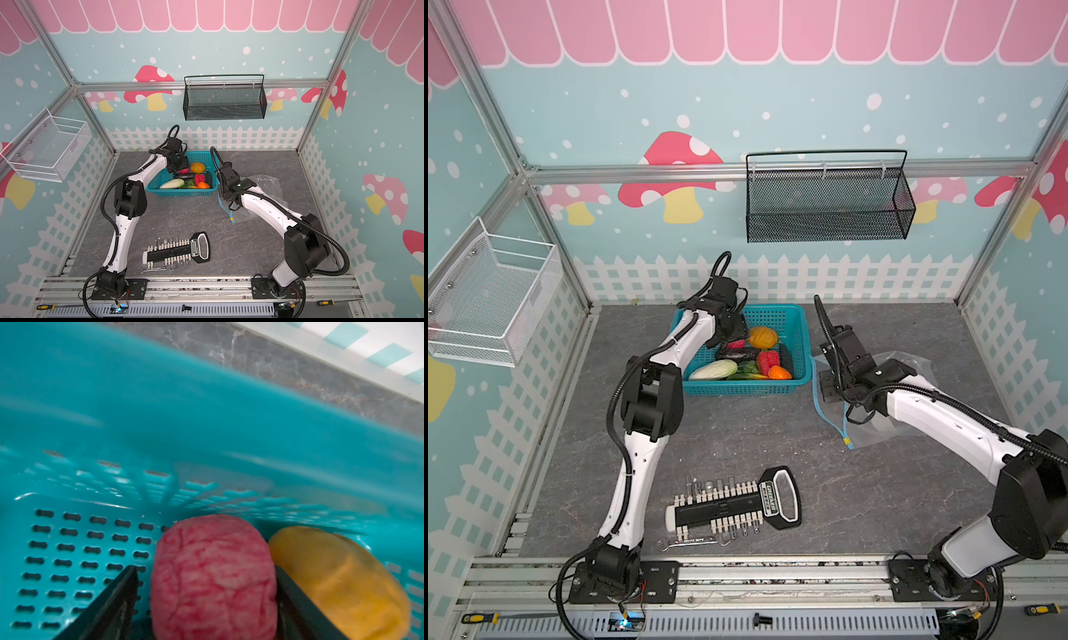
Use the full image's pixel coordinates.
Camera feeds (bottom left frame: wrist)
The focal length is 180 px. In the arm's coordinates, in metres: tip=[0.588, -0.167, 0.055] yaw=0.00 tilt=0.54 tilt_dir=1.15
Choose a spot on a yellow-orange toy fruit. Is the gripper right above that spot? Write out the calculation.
Yellow-orange toy fruit: at (338, 583)
Going straight down, the gripper lands at: (200, 578)
Error right in the image ≈ 0.070 m
Error up in the image ≈ -0.003 m
Image right, in the arm's axes = (cos(yaw), sin(yaw)) = (cos(0.00), sin(0.00)) = (1.000, 0.000)
Image up, in the arm's axes = (-sin(yaw), cos(yaw)) = (0.000, 1.000)
Move = error right * image right + error up * image up = 0.070 * (1.000, 0.000) + (-0.003) * (0.000, 1.000) = (0.070, -0.003) m
New position = tip + move = (0.588, -0.167) + (0.070, -0.003) = (0.658, -0.170) m
Distance to move = sqrt(0.070^2 + (-0.003)^2) = 0.070 m
Lined up (within 0.02 m)? 0.070 >= 0.02, so no
